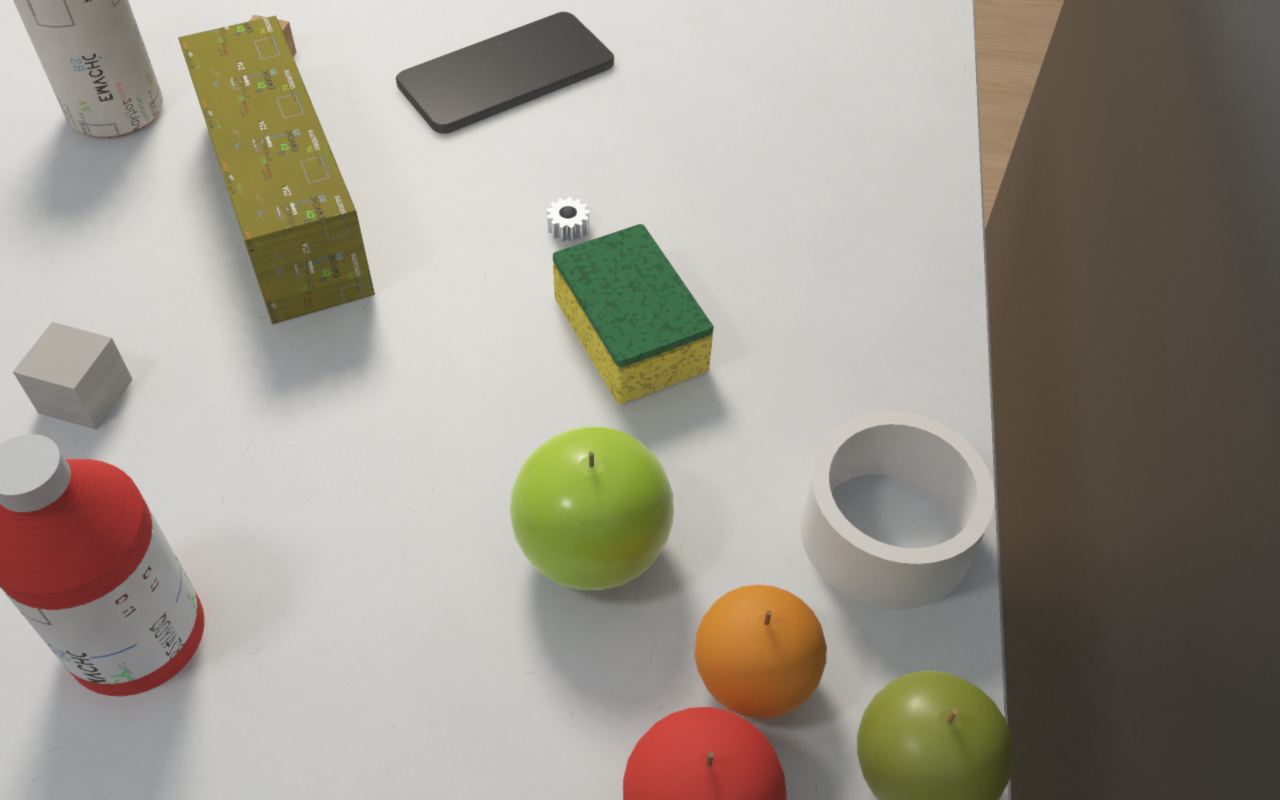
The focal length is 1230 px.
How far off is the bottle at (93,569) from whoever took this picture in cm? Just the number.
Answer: 52.1
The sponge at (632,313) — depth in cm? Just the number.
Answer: 70.5
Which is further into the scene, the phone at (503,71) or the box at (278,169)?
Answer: phone
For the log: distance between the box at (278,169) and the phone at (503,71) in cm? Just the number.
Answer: 22.2
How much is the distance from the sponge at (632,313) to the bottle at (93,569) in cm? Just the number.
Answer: 31.7
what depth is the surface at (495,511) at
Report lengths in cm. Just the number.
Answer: 67.0
